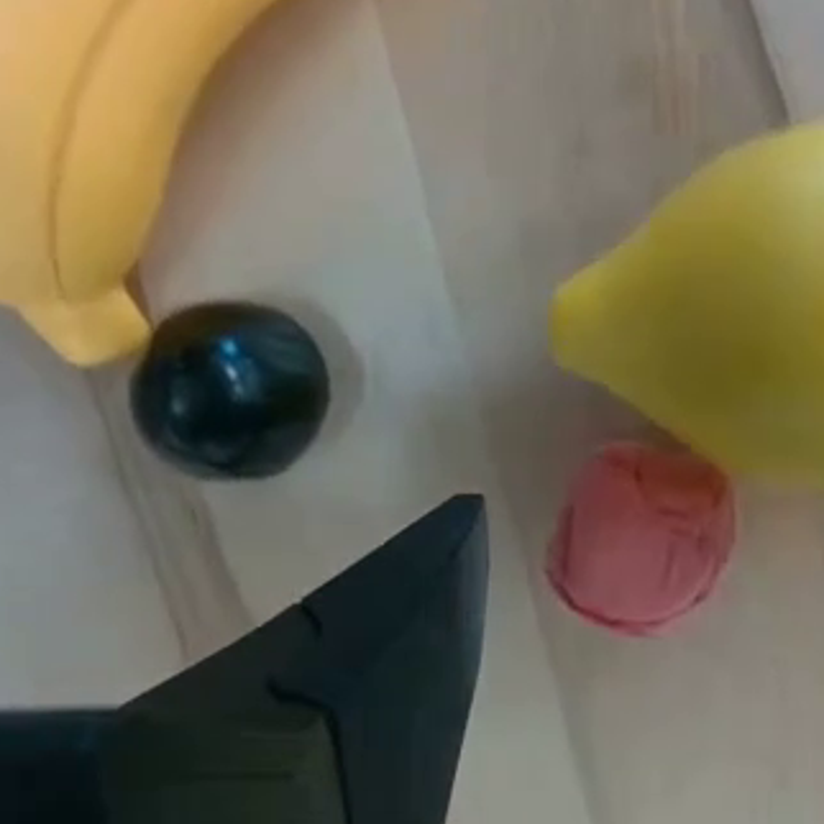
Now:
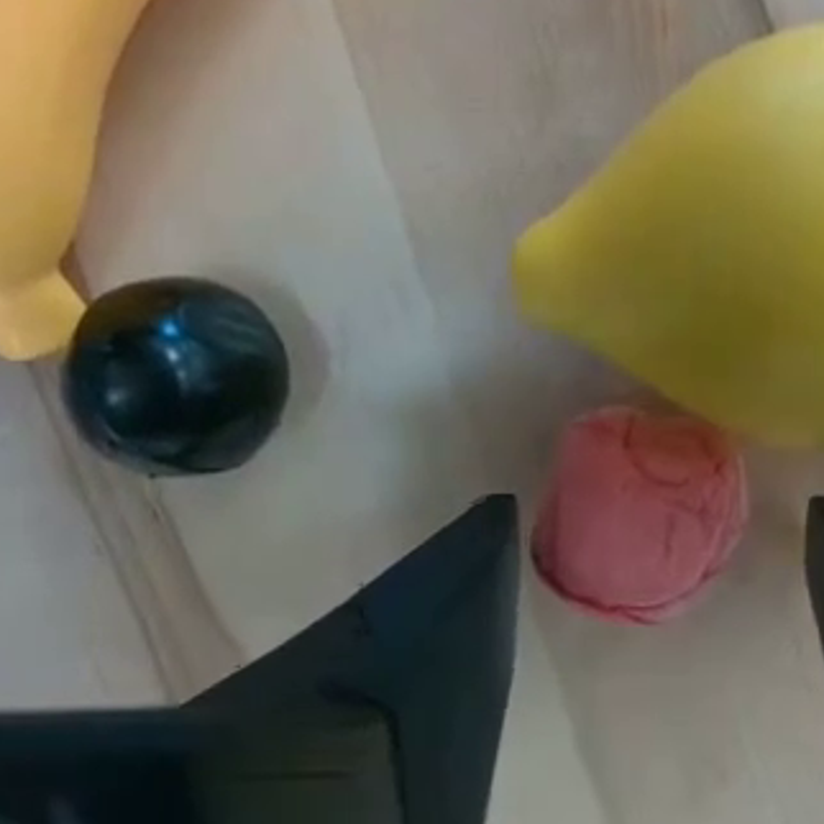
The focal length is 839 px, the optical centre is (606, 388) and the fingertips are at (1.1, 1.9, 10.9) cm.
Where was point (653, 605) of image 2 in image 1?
[652, 621]
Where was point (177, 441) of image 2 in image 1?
[229, 449]
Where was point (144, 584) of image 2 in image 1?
[178, 574]
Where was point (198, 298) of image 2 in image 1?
[253, 320]
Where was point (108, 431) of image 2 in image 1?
[172, 437]
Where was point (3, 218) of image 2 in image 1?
[85, 241]
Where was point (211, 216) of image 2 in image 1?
[263, 242]
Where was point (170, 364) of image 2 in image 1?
[229, 380]
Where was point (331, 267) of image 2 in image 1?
[371, 296]
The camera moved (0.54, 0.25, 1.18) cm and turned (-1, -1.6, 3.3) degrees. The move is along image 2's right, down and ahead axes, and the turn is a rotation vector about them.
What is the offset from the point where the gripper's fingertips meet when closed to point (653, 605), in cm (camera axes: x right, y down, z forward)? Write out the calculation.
Same point in image 1: (652, 621)
Lens distortion: small
Without the rotation = (652, 621) rotated by (1, 1.6, -3.3) degrees = (688, 602)
Parallax in x = 688 - 653 = 35 px
Pixels from centre = 688 - 606 = 82 px
Depth = (focal length × move right - pixels from centre × move ahead) / parallax = (839 × 0.54 - 82 × 1.18) / 35 = (453.06 - 96.76) / 35 = 356.3 / 35 = 10.2 cm
Right of the camera = (x - centre x) × depth / focal length = (653 - 606) × 10.2 / 839 = 0.6 cm
Down from the camera = (y - centre y) × depth / focal length = (605 - 388) × 10.2 / 839 = 2.6 cm
Offset = (right, down, depth) - fingertips = (0.6, 2.6, 10.2) - (1.1, 1.9, 10.9) = (-0.5, 0.7, -0.7) cm
Would the fingertips close on that exact spot? yes
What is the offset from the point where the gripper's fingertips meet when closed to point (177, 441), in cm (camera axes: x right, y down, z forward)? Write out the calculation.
Same point in image 1: (229, 449)
Lens distortion: small
Without the rotation = (229, 449) rotated by (1, 1.6, -3.3) degrees = (261, 454)
Parallax in x = 261 - 177 = 84 px
Pixels from centre = 261 - 606 = -345 px
Depth = (focal length × move right - pixels from centre × move ahead) / parallax = (839 × 0.54 - (-345) × 1.18) / 84 = (453.06 - (-407.1)) / 84 = 860.16 / 84 = 10.2 cm
Right of the camera = (x - centre x) × depth / focal length = (177 - 606) × 10.2 / 839 = -5.2 cm
Down from the camera = (y - centre y) × depth / focal length = (441 - 388) × 10.2 / 839 = 0.6 cm
Offset = (right, down, depth) - fingertips = (-5.2, 0.6, 10.2) - (1.1, 1.9, 10.9) = (-6.3, -1.3, -0.7) cm
Would the fingertips close on that exact spot? no
